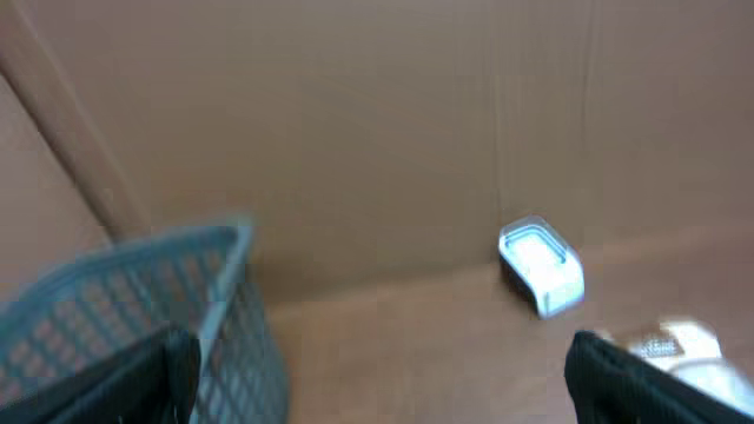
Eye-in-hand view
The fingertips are 407 mm off the table.
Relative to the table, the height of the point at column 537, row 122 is 265 mm.
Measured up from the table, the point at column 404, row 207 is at 162 mm.
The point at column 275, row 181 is 263 mm above the table.
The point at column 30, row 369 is 183 mm above the table.
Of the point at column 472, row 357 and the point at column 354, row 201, the point at column 354, row 201 is higher.
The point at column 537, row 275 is 66 mm above the table.
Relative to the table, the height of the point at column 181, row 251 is 248 mm.
